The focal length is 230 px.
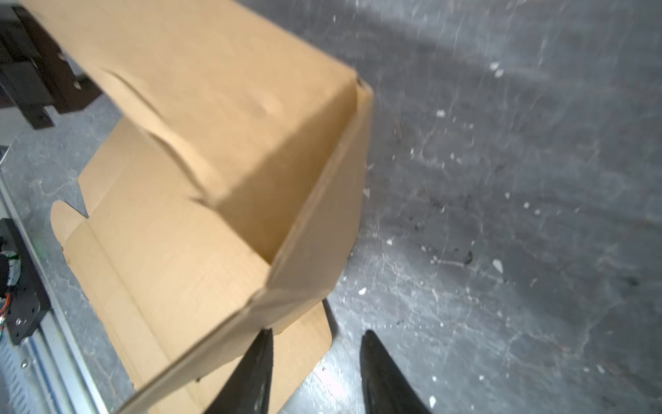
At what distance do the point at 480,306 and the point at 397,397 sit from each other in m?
0.149

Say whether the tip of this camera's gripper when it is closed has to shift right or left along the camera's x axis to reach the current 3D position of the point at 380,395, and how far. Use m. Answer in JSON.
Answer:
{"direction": "right", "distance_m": 0.020}

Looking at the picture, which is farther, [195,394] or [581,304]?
[195,394]

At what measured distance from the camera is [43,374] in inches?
11.92

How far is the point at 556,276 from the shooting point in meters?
0.160

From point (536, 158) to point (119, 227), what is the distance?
44.1cm

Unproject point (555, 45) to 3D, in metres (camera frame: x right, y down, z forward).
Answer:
(0.188, -0.119, 0.182)

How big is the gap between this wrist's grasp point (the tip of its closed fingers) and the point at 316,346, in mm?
122

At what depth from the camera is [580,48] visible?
177 mm

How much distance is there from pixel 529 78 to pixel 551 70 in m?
0.015

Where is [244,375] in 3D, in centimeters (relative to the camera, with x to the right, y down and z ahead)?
(-2.1, 4.5, 6.6)

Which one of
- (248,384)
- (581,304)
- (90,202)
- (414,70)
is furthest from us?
(90,202)

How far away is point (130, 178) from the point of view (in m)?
0.304

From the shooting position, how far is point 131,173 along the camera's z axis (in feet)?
1.001

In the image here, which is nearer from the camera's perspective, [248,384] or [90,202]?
[248,384]

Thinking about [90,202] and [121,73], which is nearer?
[121,73]

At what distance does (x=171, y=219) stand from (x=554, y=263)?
0.353 metres

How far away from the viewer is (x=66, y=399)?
0.930ft

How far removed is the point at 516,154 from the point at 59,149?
615 mm

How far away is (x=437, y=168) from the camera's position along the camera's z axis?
0.639 ft

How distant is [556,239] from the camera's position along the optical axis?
163mm

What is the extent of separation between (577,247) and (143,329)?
402mm

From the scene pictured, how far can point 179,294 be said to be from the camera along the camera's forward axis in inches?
9.98

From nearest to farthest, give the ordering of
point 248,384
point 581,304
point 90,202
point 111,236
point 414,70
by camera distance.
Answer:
point 248,384 → point 581,304 → point 414,70 → point 111,236 → point 90,202

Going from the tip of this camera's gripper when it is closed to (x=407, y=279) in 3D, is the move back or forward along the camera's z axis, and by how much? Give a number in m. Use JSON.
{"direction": "forward", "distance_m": 0.094}

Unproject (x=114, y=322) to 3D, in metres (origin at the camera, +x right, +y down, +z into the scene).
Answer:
(-0.242, 0.129, 0.278)

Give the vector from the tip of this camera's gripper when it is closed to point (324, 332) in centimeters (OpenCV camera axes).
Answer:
(0.8, 5.0, 10.6)
